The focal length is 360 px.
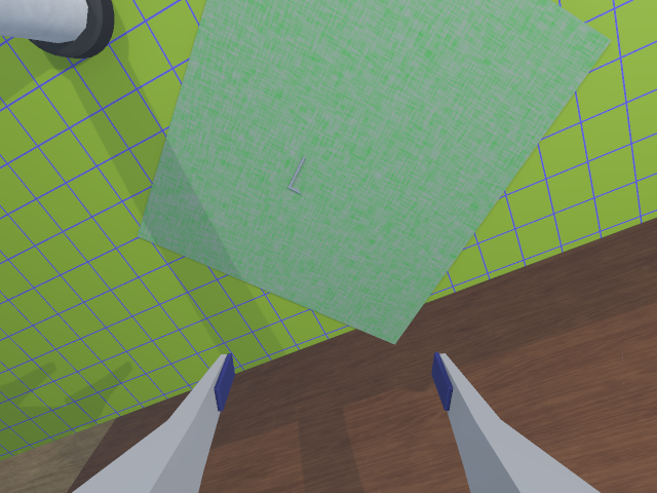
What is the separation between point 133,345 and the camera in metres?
0.516

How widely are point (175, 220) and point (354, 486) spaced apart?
526 mm

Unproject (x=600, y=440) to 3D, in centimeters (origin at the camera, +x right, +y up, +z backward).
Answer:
(38.7, -27.6, -50.6)

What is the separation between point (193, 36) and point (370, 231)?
280mm

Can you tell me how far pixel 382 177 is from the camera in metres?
0.409

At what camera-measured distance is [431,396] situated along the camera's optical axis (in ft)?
2.262

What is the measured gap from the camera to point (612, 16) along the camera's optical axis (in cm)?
34.6

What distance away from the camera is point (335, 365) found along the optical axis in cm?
89.3

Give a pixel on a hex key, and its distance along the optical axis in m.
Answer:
(296, 176), 0.408 m

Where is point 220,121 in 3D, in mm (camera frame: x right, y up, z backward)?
(-118, 136, -387)

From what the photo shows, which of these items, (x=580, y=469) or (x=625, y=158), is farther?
(x=580, y=469)

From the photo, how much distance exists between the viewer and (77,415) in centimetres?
57.5

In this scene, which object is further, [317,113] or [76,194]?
[76,194]

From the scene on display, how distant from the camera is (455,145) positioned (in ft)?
1.291

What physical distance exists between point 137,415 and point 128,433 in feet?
0.230

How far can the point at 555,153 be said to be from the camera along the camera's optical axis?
39.8 centimetres

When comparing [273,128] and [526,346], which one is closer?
[273,128]

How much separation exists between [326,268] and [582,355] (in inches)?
20.00
